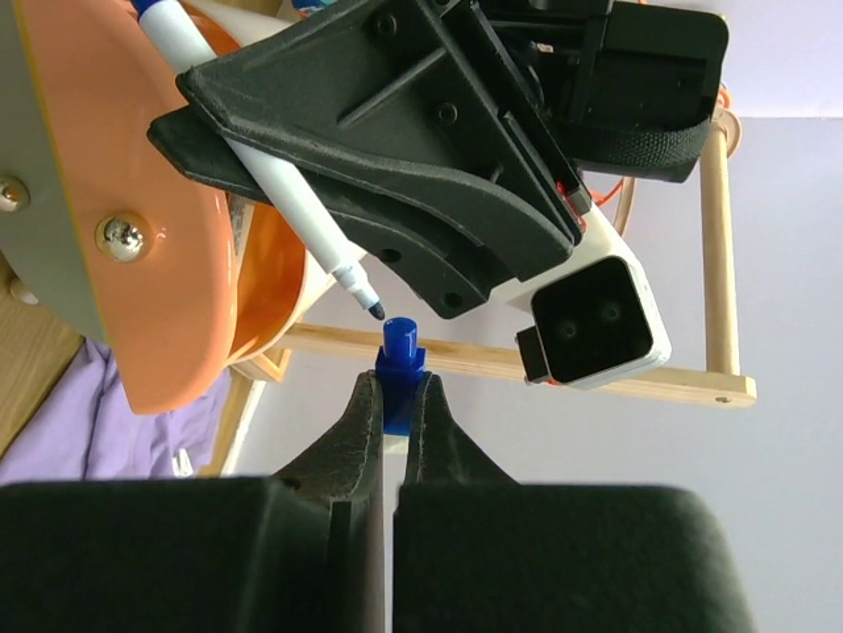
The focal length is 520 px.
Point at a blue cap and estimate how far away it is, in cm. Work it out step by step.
Location: (399, 365)
Edge pixels: (376, 374), (420, 378)
Apparent size = √((420 - 376)² + (378 - 374)²) = 44 px
Physical size ≈ 1.2 cm
Distance from the camera = focal length · physical size / apparent size = 520 · 1.2 / 44 = 14.2 cm
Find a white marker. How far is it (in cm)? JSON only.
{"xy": [165, 20], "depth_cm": 10.6}
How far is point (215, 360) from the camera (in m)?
0.257
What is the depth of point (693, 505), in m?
0.034
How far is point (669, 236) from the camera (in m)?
0.786
